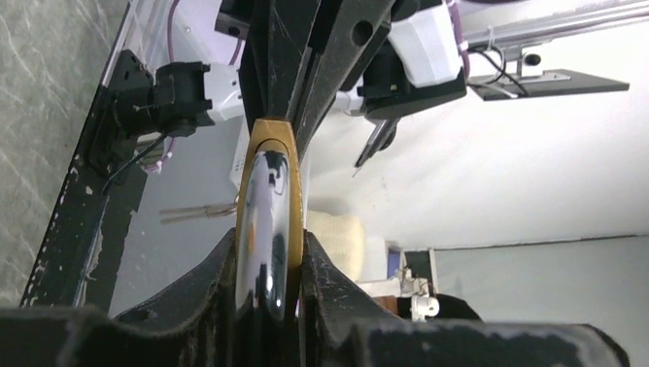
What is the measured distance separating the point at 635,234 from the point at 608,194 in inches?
30.29

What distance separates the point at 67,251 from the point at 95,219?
0.186ft

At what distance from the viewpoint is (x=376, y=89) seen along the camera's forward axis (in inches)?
19.91

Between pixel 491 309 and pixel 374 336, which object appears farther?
pixel 491 309

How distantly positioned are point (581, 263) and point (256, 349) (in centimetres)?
295.2

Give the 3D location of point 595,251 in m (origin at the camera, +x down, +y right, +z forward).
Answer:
(0.406, 1.593, 2.579)

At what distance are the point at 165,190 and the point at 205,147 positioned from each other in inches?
6.64

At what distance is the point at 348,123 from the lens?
1405 mm

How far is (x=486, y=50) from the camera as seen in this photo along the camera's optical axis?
2.632ft

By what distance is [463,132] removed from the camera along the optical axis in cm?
149.7

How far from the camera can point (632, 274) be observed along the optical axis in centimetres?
249.5

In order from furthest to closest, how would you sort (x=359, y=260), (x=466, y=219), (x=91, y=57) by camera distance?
1. (x=466, y=219)
2. (x=359, y=260)
3. (x=91, y=57)

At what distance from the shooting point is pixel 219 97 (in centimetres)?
51.0

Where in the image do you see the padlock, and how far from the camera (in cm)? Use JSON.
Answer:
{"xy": [271, 195], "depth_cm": 10.3}

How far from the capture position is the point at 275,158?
0.364 feet

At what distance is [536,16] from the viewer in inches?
34.41

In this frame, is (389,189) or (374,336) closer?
(374,336)

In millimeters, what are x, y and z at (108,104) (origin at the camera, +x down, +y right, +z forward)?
(-106, -290, 541)
